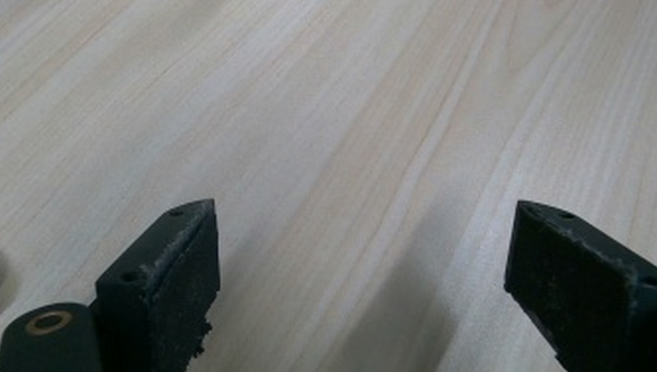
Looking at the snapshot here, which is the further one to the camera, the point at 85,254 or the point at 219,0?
the point at 219,0

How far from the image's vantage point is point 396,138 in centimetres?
13.7

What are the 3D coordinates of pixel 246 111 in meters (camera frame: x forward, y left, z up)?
(0.133, 0.025, 0.023)

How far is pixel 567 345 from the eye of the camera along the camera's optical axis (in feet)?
0.251

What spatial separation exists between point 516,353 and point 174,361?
0.092 m

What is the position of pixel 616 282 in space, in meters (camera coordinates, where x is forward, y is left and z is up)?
(0.065, -0.045, -0.015)

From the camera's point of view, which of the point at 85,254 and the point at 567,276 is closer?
the point at 567,276

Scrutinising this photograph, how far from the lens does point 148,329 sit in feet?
0.205

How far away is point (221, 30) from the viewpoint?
14.3 centimetres

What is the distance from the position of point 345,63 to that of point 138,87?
0.216ft

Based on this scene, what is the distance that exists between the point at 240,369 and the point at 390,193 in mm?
64

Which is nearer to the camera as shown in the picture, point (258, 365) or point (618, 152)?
point (258, 365)

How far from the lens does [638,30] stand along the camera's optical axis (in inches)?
6.77

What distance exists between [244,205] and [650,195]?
0.437ft

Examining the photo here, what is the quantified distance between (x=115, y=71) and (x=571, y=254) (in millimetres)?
131

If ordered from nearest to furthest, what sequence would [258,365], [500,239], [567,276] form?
[567,276] < [258,365] < [500,239]

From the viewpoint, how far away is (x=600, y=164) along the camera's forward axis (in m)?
0.144

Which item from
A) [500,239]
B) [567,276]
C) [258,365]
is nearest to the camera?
[567,276]

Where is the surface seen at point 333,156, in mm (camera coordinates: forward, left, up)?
(131, -1, 9)

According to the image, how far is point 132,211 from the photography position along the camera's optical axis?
0.381 ft

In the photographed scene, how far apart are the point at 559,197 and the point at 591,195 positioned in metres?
0.012

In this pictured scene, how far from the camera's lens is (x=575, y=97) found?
0.505 feet

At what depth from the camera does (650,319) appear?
63 mm
